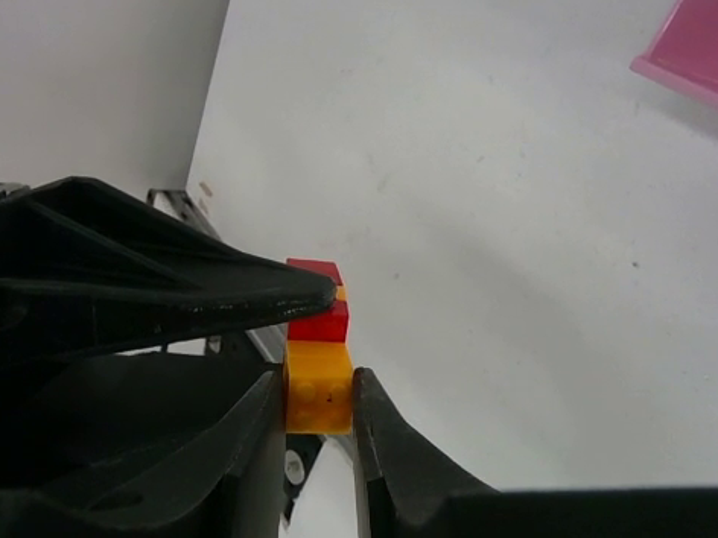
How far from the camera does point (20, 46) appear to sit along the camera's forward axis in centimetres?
57.3

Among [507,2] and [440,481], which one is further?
[507,2]

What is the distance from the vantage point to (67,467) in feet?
0.428

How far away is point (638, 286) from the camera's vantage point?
0.288 metres

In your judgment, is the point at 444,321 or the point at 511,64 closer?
the point at 511,64

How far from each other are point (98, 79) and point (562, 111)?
0.508 metres

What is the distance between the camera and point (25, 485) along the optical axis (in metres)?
0.125

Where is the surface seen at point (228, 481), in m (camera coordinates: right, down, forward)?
(-0.018, 0.029, 0.079)

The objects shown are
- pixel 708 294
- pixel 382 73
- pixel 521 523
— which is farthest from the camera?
pixel 382 73

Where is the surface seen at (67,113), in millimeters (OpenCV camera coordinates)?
(-308, -165, 634)

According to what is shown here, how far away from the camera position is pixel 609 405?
30.0cm

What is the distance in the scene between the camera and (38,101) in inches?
24.01

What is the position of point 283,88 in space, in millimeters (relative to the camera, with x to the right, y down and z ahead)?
(-63, -150, 511)

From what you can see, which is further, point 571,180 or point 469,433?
point 469,433

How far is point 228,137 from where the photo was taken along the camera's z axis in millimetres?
586

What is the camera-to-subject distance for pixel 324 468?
48.1 cm

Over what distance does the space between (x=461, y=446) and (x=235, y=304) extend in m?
0.272

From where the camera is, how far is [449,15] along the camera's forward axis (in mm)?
371

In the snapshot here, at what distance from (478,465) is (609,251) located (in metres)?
0.153

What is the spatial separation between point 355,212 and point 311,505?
9.92 inches

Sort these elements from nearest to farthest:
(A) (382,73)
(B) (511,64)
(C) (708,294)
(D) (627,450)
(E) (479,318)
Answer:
(C) (708,294), (D) (627,450), (B) (511,64), (E) (479,318), (A) (382,73)

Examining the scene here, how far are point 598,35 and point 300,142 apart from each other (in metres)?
0.254

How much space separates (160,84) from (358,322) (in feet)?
1.322
